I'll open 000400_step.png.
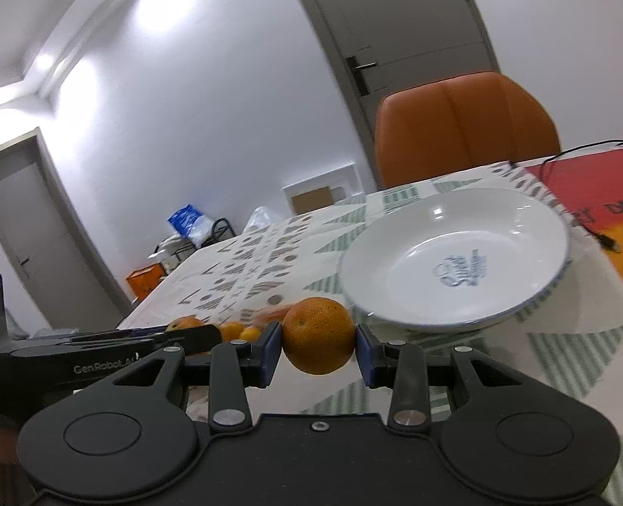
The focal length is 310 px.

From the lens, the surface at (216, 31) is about 142 centimeters away.
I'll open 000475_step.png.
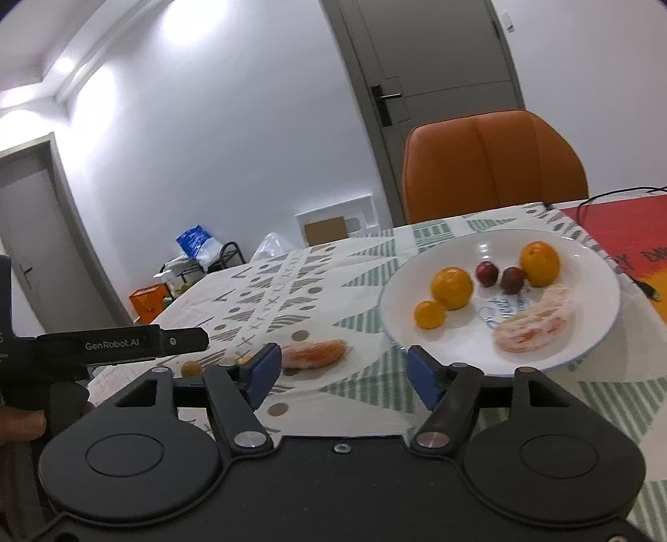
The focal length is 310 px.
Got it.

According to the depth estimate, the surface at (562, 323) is 18 centimeters from the camera.
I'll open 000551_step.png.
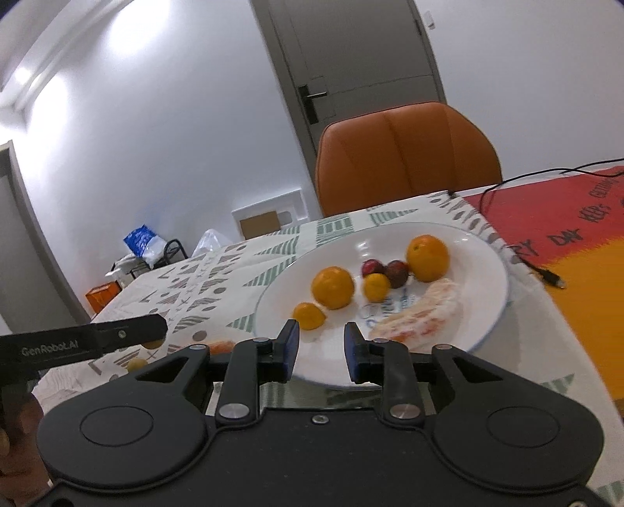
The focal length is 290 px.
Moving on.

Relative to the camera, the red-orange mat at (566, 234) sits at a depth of 25 centimeters.
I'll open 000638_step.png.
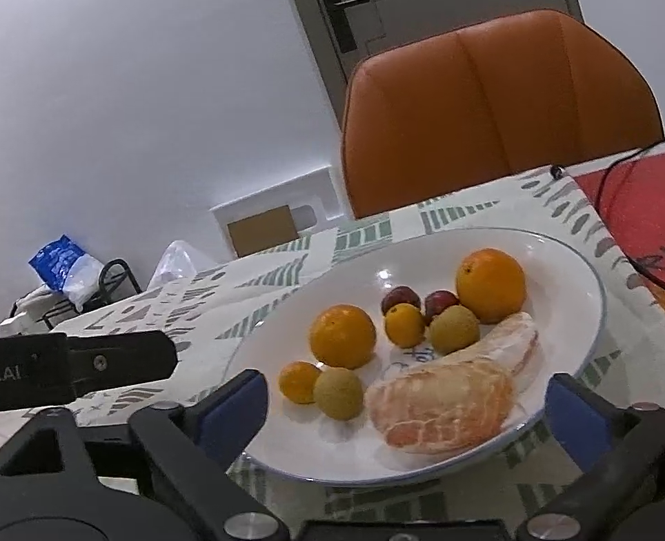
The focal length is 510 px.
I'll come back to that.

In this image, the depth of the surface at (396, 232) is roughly 47 centimeters.
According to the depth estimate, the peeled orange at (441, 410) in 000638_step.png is 21 centimeters from the camera.
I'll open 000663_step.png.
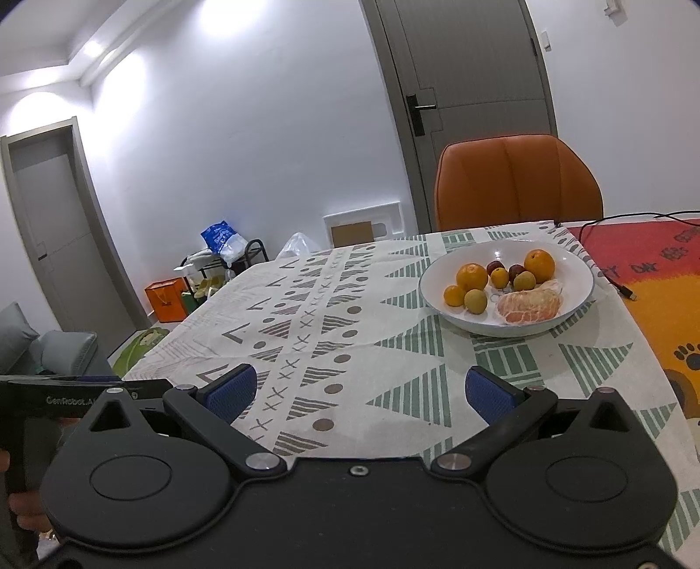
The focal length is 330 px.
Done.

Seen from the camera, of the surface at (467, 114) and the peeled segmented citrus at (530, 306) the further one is the surface at (467, 114).
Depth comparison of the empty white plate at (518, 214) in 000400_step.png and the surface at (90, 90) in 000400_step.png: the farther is the surface at (90, 90) in 000400_step.png.
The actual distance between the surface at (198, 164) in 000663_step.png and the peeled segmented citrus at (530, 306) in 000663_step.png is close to 221 centimeters.
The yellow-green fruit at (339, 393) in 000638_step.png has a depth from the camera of 26 centimeters.
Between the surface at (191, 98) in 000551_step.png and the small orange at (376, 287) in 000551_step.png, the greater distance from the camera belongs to the surface at (191, 98) in 000551_step.png.
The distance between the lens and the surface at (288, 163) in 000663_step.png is 181 centimeters.
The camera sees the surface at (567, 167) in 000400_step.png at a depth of 34 centimeters.
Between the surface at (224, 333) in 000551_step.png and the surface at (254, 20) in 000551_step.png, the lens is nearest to the surface at (224, 333) in 000551_step.png.
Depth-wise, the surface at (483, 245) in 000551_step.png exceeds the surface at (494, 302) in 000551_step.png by 6 centimeters.
